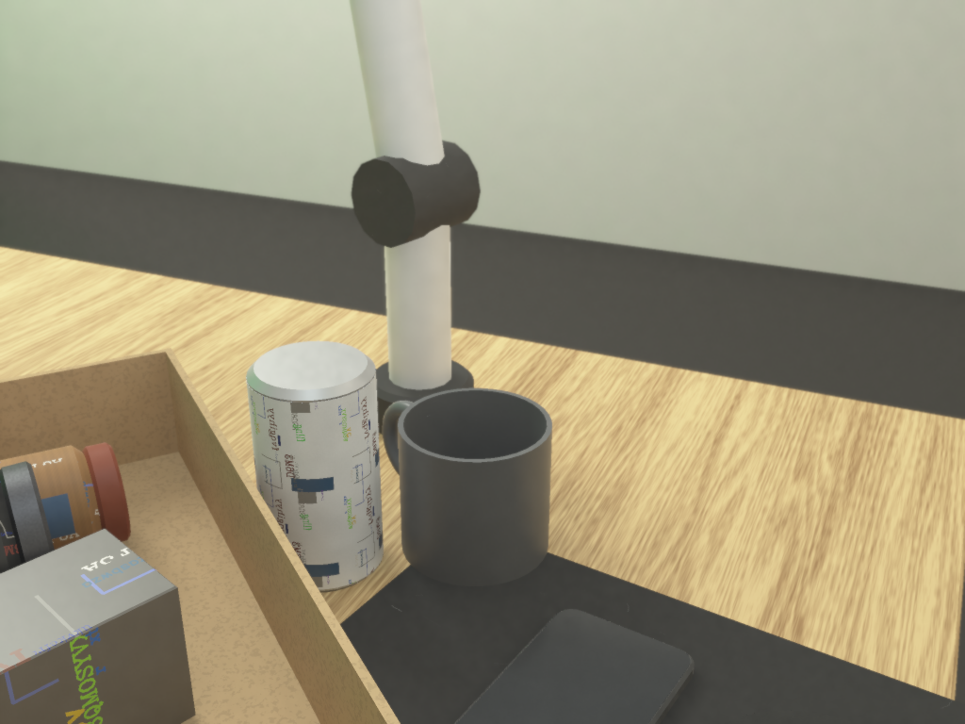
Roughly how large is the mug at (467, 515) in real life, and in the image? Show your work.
Physical size ≈ 11.3 cm
Edges: (467, 388), (467, 585)
Apparent size = 585 − 388 = 197 px
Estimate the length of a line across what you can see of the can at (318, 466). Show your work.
Physical size ≈ 6.3 cm
Edges: (256, 470), (379, 463)
Apparent size = √((379 − 256)² + (470 − 463)²) = 123 px
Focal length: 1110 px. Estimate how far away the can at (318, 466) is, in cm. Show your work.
Depth = focal length × physical size / apparent size = 1110 × 6.3 / 123 = 56.9 cm
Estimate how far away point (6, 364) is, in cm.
85.3
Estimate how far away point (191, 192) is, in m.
3.417
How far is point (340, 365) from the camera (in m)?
0.571
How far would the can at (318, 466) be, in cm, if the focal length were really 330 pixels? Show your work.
Depth = focal length × physical size / apparent size = 330 × 6.3 / 123 = 16.9 cm
